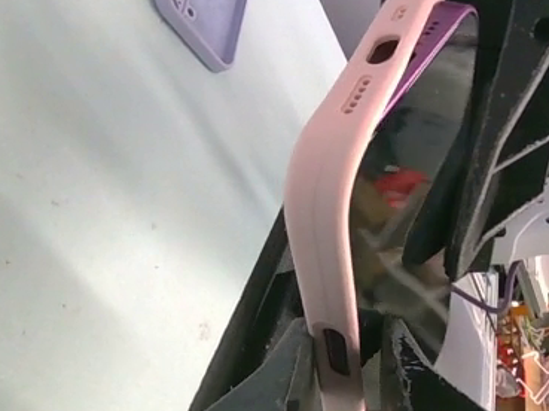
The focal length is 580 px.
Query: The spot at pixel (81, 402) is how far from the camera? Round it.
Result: 0.28 m
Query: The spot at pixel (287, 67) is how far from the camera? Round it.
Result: 0.54 m
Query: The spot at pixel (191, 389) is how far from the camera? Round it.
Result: 0.35 m
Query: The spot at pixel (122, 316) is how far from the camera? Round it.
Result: 0.32 m
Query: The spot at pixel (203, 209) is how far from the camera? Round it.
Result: 0.39 m
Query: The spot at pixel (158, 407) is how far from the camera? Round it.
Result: 0.32 m
